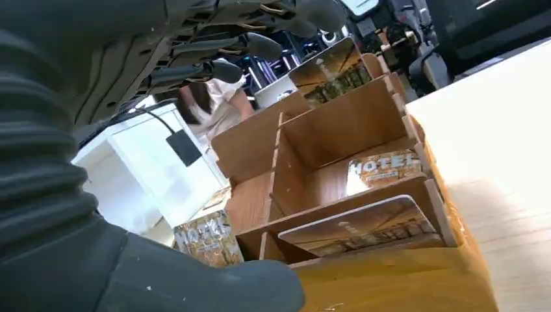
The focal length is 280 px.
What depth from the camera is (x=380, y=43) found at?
235.7 centimetres

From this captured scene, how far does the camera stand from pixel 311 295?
0.151 metres

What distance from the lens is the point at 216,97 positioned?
1176 millimetres

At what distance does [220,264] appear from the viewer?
203 mm

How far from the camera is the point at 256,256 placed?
0.194 metres

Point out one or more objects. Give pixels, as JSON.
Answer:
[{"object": "box", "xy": [338, 130]}]

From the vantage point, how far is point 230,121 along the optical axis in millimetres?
1208
